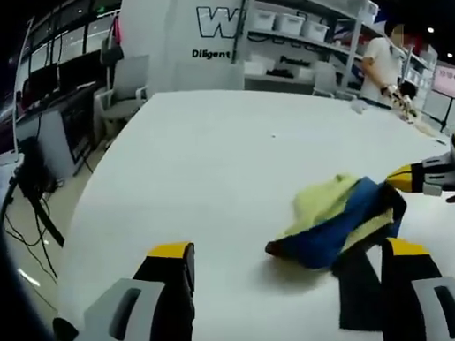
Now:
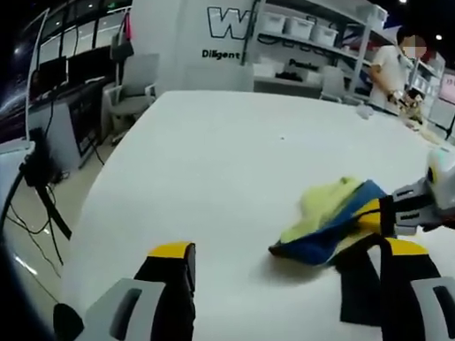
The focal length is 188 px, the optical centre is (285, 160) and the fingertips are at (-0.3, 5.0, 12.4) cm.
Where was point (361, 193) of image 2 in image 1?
[358, 190]
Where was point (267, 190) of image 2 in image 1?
[260, 189]
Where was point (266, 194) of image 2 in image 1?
[259, 194]
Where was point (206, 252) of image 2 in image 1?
[204, 255]
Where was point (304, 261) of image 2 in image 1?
[302, 264]
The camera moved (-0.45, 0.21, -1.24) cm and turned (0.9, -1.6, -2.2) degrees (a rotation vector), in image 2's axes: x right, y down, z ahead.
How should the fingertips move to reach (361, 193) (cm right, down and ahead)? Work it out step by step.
In image 1: (358, 190)
Lens distortion: small
With the camera's turn undone = (358, 190) rotated by (-0.9, 1.6, 2.2) degrees = (363, 196)
Shift in y = 196 − 193 = 3 px, too small to triangulate
Estimated depth ≈ 32.0 cm
Right of the camera ≈ 14.0 cm
Down from the camera ≈ 6.0 cm
Offset = (right, down, depth) − fingertips = (14.0, 6.0, 32.0) − (-0.3, 5.0, 12.4) = (14.3, 1.0, 19.6) cm
Between the fingers? no
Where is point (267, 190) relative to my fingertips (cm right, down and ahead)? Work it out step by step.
In image 1: (260, 189)
Lens distortion: small
With the camera's turn undone = (260, 189) rotated by (-0.9, 1.6, 2.2) degrees = (264, 191)
Shift in x = 264 − 267 = -3 px, too small to triangulate
Estimated depth ≈ 34.6 cm
Right of the camera = (x − centre x) × depth / focal length = (267 − 285) × 34.6 / 188 = -3.3 cm
Down from the camera = (y − centre y) × depth / focal length = (190 − 160) × 34.6 / 188 = 5.5 cm
Offset = (right, down, depth) − fingertips = (-3.3, 5.5, 34.6) − (-0.3, 5.0, 12.4) = (-3.0, 0.5, 22.2) cm
Between the fingers? no
